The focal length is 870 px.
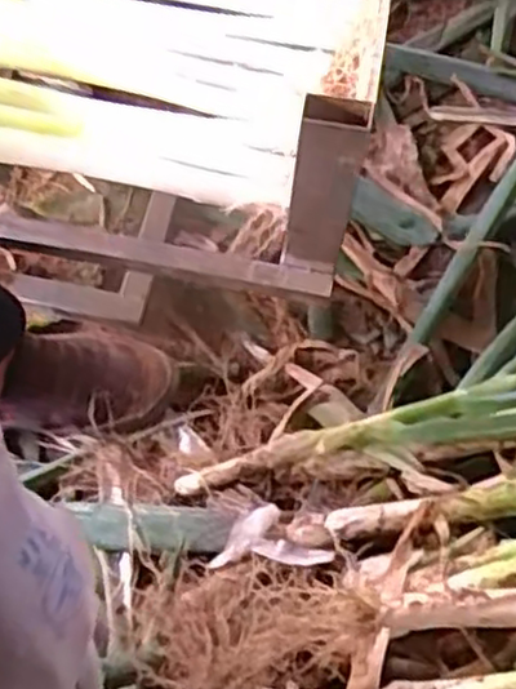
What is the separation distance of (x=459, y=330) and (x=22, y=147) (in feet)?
1.346

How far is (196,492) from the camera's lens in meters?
0.732

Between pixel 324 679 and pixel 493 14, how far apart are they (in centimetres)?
66.7

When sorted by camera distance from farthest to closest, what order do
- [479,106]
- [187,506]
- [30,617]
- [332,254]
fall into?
[479,106]
[187,506]
[332,254]
[30,617]

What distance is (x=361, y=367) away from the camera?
78.7 centimetres

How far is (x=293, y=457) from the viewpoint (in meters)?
0.721

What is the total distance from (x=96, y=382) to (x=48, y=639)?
42.9 centimetres

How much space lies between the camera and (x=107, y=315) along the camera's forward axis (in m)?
0.789

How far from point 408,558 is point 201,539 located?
0.160m

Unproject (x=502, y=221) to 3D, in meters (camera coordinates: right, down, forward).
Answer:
(0.233, -0.119, 0.822)

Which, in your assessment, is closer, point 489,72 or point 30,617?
point 30,617

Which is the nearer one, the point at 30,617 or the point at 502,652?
the point at 30,617

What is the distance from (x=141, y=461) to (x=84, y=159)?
0.265 metres

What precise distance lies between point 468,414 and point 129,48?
1.282 feet

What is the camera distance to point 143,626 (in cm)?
65.1

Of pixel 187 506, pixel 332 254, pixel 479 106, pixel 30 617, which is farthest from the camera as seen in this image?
pixel 479 106

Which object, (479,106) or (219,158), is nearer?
(219,158)

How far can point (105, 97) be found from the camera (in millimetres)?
638

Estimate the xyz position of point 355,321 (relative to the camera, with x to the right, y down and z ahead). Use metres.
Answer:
(0.089, -0.023, 0.805)

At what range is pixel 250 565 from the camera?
68.6 centimetres

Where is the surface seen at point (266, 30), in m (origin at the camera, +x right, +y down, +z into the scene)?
(0.007, -0.254, 0.673)

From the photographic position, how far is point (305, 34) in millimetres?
667

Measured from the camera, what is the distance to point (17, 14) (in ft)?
2.164
